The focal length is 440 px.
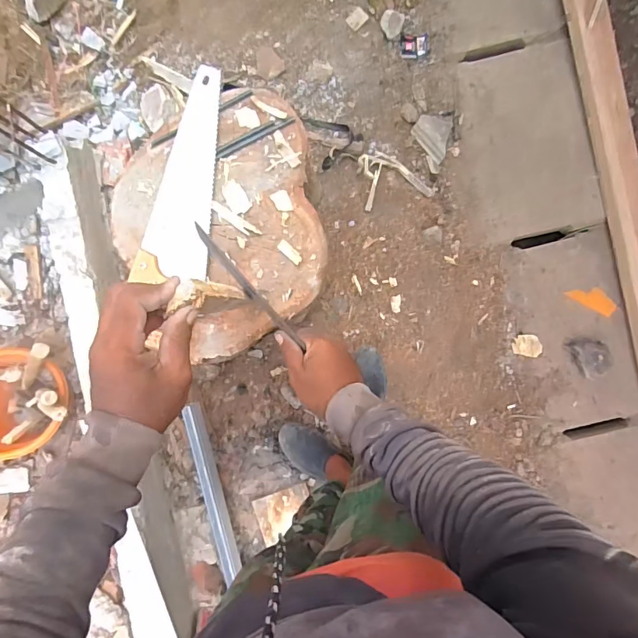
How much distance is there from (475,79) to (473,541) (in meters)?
1.453

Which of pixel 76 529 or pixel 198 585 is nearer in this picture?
pixel 76 529

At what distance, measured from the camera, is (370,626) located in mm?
294

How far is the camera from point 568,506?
138.7cm

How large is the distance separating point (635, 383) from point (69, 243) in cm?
163.5

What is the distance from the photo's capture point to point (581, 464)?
1393 mm

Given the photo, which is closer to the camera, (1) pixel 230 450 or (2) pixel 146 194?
(2) pixel 146 194

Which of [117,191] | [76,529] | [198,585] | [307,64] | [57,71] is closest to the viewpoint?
[76,529]

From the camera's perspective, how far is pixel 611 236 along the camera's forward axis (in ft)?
4.413

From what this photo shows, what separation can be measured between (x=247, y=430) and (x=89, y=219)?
0.704m

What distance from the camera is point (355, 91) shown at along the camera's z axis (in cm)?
132.6

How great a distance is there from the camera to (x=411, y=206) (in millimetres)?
1345

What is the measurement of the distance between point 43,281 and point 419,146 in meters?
1.160

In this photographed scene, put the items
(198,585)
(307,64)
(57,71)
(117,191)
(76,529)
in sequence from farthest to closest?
(57,71), (307,64), (198,585), (117,191), (76,529)

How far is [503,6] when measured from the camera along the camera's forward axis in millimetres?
1407

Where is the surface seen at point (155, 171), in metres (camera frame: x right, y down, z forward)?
(-0.273, -0.246, 0.734)

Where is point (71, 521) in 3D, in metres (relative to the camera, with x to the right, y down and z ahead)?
(-0.180, 0.148, 0.321)

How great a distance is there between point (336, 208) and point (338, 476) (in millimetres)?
752

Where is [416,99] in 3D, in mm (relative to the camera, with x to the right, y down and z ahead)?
(310, -695, 1398)

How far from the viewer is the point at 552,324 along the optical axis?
1376 millimetres

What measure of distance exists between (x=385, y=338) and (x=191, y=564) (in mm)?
821

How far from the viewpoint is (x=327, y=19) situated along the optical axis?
1322 millimetres

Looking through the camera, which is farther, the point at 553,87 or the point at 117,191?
the point at 553,87
